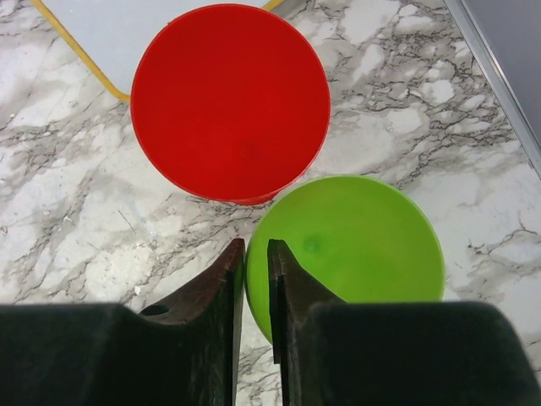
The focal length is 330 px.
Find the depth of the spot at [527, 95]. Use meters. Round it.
0.32 meters
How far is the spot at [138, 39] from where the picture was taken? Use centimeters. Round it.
25 centimeters
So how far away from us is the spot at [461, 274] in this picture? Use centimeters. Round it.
30 centimeters
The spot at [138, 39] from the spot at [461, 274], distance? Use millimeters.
340 millimeters
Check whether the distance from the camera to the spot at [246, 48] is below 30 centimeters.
yes
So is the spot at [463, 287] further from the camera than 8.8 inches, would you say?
yes
